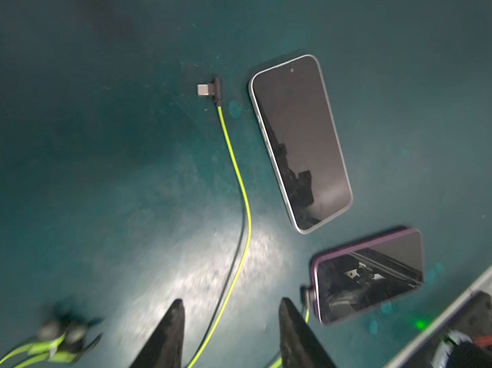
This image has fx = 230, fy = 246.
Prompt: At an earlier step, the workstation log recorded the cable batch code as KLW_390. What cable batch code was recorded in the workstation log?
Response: The recorded cable batch code was KLW_390.

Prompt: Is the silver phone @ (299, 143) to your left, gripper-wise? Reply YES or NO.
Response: NO

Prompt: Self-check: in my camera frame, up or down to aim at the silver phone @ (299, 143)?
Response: up

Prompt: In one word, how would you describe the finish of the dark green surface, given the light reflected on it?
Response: Glossy

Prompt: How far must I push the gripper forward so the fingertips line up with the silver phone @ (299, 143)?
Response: 0.145 m

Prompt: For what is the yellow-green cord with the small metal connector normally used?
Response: Charging devices or transferring data

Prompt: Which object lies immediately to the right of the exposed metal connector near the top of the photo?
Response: A phone with a silver edge lies immediately to the right of the connector.

